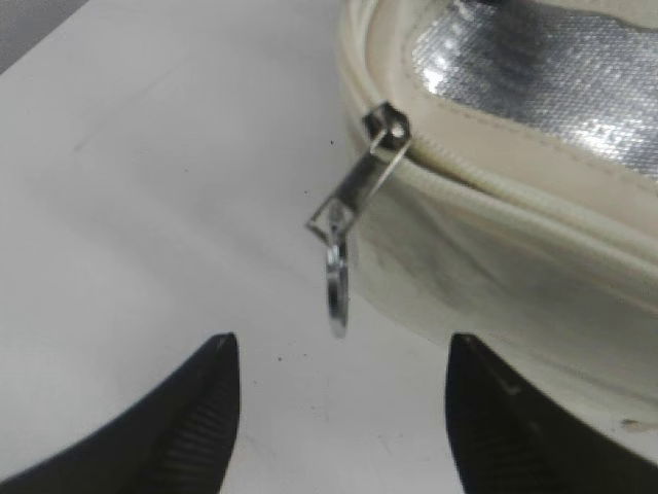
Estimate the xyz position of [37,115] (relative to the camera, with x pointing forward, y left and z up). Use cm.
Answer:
(29.9, 17.1, 6.7)

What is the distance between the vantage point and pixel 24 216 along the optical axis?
0.27 metres

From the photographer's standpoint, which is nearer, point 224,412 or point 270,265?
point 224,412

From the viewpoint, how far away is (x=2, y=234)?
0.27 m

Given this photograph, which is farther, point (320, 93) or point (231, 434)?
point (320, 93)

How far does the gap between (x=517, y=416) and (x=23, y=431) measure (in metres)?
0.22

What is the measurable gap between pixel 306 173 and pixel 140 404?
0.18 metres

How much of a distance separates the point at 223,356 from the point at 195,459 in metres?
0.02

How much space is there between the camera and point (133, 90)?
298mm

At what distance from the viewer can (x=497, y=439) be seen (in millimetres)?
87

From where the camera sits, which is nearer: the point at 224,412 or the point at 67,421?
the point at 224,412

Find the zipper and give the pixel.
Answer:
(492, 185)

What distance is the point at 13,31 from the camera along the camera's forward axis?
332 millimetres

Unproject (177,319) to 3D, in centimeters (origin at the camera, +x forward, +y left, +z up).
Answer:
(23.5, 7.0, -4.1)

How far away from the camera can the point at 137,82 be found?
0.30 m

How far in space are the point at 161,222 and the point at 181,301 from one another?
4.5cm

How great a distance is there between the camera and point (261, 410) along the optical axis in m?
0.21

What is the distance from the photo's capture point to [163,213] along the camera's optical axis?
260 millimetres
